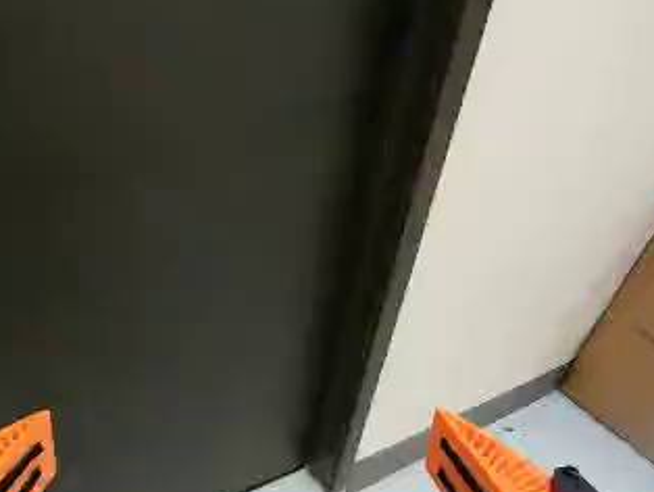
Is the point at (121, 453) set back farther from the camera than the point at (275, 115)? Yes or no? yes
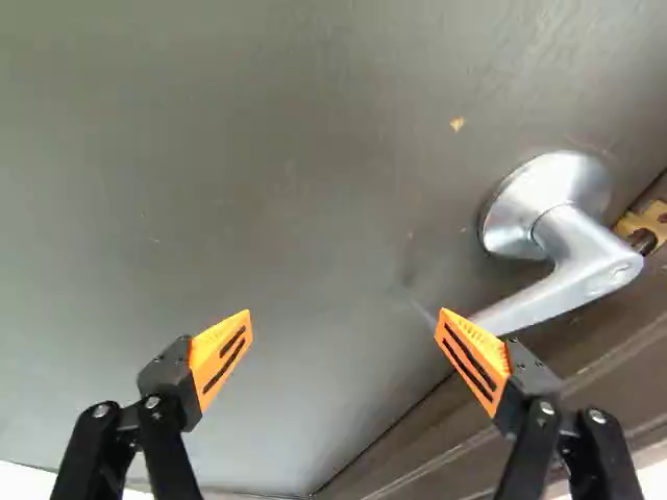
Is the point at (256, 79) set back farther from the camera than the point at (159, 199)? Yes or no? no
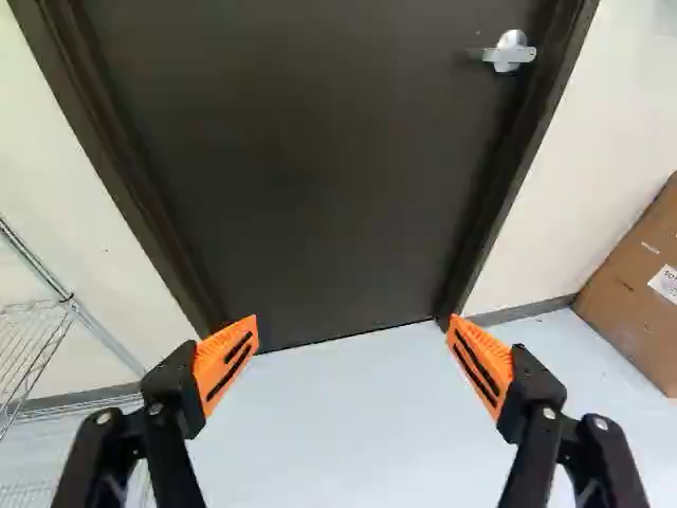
Is the closed door near (308, 170) set back farther from the camera than the point at (347, 467)? Yes or no? no
